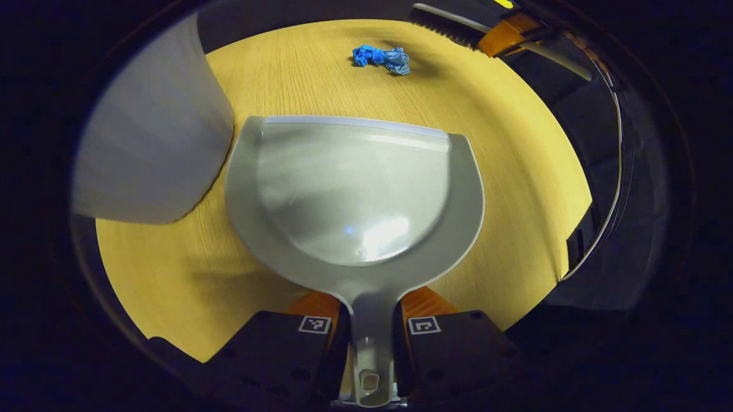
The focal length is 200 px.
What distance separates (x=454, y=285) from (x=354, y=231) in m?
0.121

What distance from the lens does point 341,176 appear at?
153 mm

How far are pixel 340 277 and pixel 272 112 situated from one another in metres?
0.205

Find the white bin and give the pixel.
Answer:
(152, 138)

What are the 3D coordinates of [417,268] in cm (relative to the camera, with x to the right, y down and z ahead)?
(3.5, 4.9, 12.7)

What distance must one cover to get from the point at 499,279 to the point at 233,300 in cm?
28.1

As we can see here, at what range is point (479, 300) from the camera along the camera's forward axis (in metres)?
0.169

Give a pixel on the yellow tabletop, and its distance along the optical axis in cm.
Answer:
(507, 163), 21.1 cm

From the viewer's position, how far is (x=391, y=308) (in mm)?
98

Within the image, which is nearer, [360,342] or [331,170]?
[360,342]

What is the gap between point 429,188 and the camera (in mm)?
161

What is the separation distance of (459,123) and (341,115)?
0.146 metres

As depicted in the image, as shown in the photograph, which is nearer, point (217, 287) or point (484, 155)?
point (217, 287)

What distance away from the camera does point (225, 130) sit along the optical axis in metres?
0.138

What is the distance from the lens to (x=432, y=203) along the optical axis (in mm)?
160

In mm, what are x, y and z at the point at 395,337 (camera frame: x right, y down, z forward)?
(14, 71, 75)

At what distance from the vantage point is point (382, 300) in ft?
0.339

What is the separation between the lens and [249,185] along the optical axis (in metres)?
0.131

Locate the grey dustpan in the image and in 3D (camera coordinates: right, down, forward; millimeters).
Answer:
(354, 194), at (-9, -10, 153)
